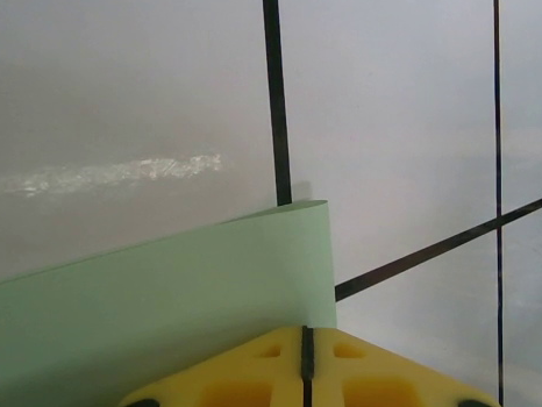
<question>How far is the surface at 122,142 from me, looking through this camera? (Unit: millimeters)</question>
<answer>Its depth is about 73 millimeters.</answer>
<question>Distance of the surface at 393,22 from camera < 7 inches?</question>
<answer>yes</answer>
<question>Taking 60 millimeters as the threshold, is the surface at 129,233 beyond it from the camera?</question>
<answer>yes</answer>
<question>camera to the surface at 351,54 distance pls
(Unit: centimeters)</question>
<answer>The surface at 351,54 sits about 10.4 centimeters away.</answer>
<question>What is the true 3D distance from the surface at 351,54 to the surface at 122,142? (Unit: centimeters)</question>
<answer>Looks like 5.8 centimeters.</answer>
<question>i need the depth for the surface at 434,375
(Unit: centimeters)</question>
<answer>Roughly 7.0 centimeters from the viewpoint.</answer>
